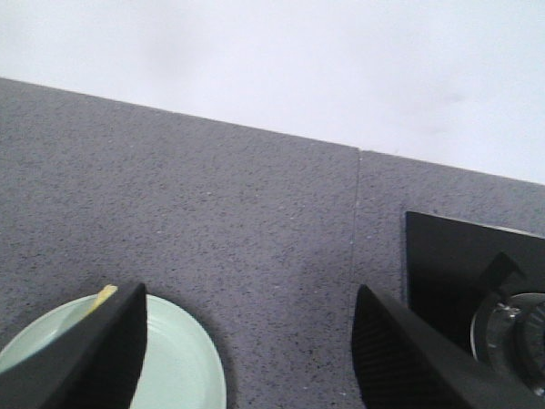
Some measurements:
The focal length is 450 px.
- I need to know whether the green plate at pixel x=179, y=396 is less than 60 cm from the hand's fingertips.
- yes
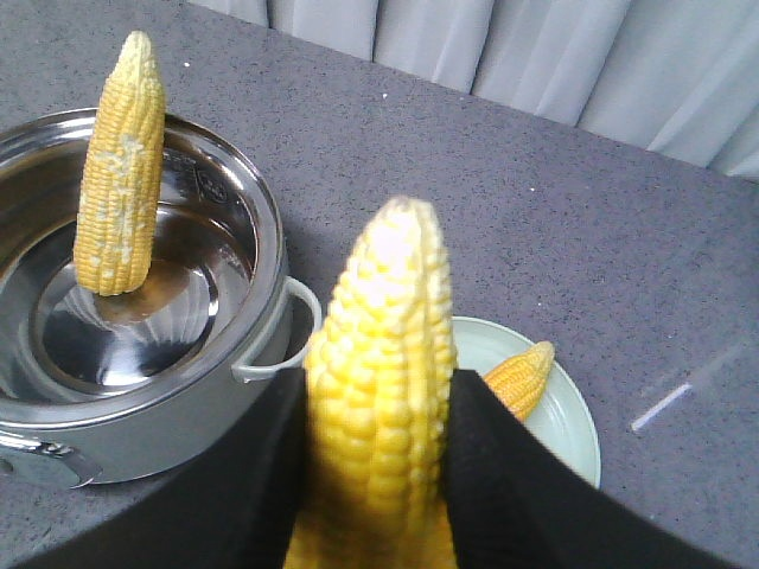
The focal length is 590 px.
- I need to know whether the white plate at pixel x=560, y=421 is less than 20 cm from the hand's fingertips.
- no
